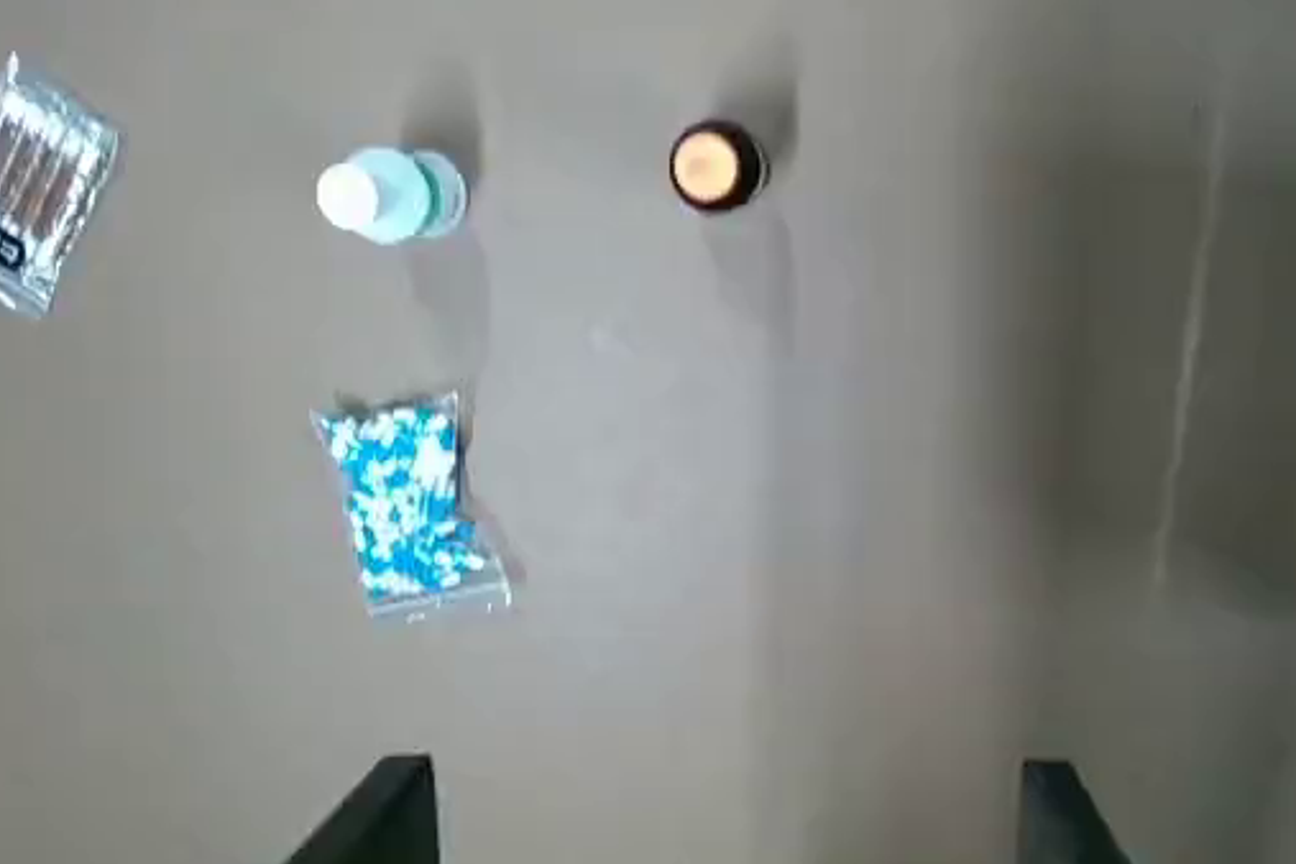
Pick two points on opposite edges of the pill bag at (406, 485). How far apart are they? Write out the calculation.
Actual size ≈ 12.8 cm
Edge pixels: (385, 406), (438, 607)
Apparent size = sqrt((438 - 385)^2 + (607 - 406)^2) = 208 px
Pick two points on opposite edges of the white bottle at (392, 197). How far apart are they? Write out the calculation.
Actual size ≈ 4.6 cm
Edge pixels: (392, 149), (392, 244)
Apparent size = 244 - 149 = 95 px
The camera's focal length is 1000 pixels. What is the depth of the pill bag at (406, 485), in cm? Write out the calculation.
Distance = focal length * actual size / apparent size = 1000 * 12.8 / 208 = 61.5 cm
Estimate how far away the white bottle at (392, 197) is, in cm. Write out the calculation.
Distance = focal length * actual size / apparent size = 1000 * 4.6 / 95 = 48.4 cm
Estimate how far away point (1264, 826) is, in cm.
63.2
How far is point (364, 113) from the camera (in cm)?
54.4
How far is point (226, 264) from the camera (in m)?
0.569
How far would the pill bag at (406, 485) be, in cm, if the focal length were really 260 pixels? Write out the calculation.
Distance = focal length * actual size / apparent size = 260 * 12.8 / 208 = 16.0 cm
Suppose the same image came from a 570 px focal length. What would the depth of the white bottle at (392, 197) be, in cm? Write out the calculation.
Distance = focal length * actual size / apparent size = 570 * 4.6 / 95 = 27.6 cm
